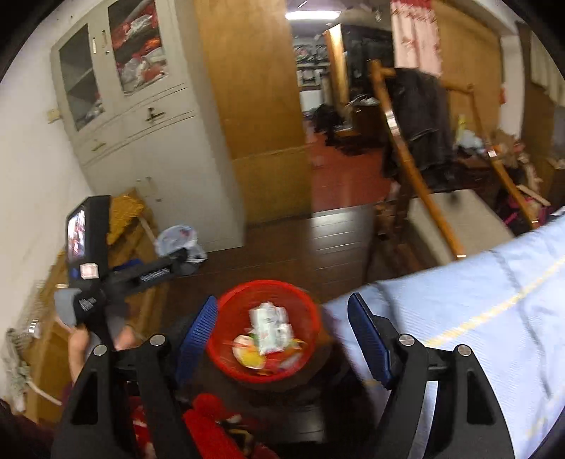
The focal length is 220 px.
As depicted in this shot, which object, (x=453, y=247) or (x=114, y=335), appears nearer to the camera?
(x=114, y=335)

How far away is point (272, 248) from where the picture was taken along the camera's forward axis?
137.0cm

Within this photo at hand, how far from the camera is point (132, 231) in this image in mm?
905

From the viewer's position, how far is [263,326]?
43.0cm

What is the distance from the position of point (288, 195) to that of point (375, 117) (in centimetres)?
222.8

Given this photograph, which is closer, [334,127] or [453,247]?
[453,247]

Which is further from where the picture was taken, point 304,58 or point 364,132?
point 304,58

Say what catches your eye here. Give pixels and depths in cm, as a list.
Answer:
- basket (304,311): 41.9 cm
- white wrapper (270,327): 42.9 cm

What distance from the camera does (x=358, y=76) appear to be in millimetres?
2663

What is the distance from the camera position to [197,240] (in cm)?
130.8

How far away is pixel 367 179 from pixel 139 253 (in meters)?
2.17

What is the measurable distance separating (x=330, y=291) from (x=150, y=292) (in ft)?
3.11

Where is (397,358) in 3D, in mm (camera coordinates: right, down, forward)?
(44, 46, 67)

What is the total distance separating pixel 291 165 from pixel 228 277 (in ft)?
2.82

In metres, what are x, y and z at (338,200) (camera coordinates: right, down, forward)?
(0.492, -0.366, 1.921)

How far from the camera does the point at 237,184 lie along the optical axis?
148.3 cm

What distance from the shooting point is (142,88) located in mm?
646

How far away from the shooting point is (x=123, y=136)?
769 mm
